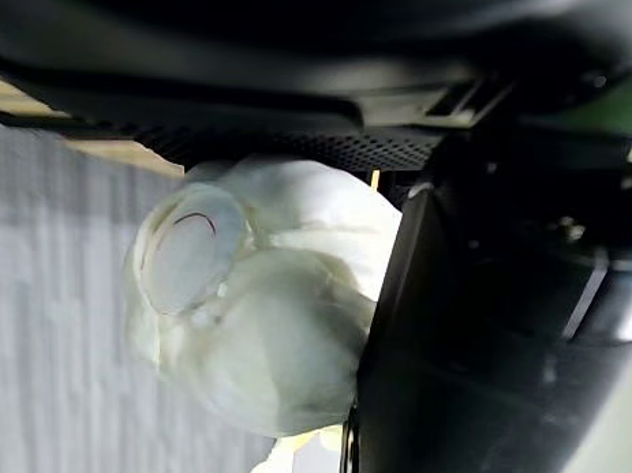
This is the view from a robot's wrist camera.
Point 290,386 sits 3 inches from the camera.
The z-distance from the camera to point 68,7 is 2 inches.
The depth of point 204,292 is 3 inches.
The camera depth at point 3,424 is 32 inches.
